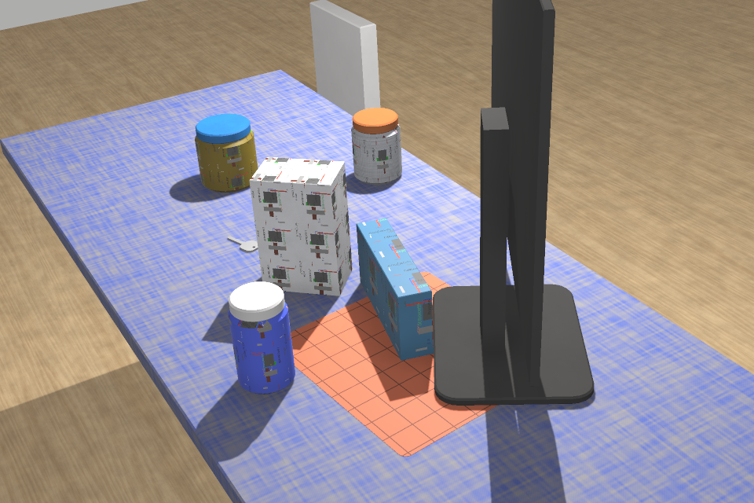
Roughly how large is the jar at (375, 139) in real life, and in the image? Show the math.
Actual size: about 11.4 cm
Opposite edges: (374, 107), (378, 184)
Size in pixels = sqrt((378 - 374)^2 + (184 - 107)^2) = 77 px
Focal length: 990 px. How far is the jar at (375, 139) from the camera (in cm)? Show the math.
Depth = focal length * actual size / size in pixels = 990 * 11.4 / 77 = 146.6 cm
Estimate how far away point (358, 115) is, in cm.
147.7
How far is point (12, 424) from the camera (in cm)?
239.4
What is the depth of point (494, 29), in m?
1.172
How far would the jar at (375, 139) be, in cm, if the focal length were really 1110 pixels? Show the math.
Depth = focal length * actual size / size in pixels = 1110 * 11.4 / 77 = 164.3 cm
